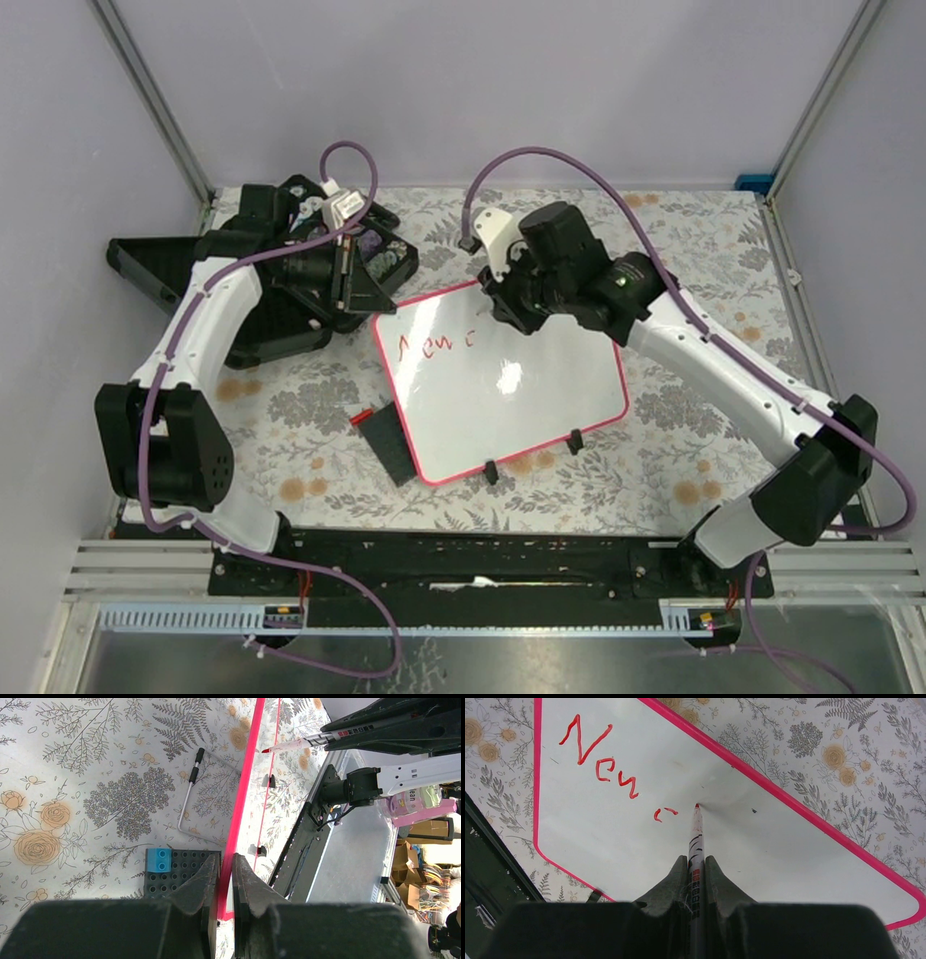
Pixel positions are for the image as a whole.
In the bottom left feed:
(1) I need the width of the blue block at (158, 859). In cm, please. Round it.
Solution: 3 cm
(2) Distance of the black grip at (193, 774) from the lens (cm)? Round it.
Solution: 38 cm
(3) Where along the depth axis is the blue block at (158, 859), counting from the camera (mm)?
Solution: 316 mm
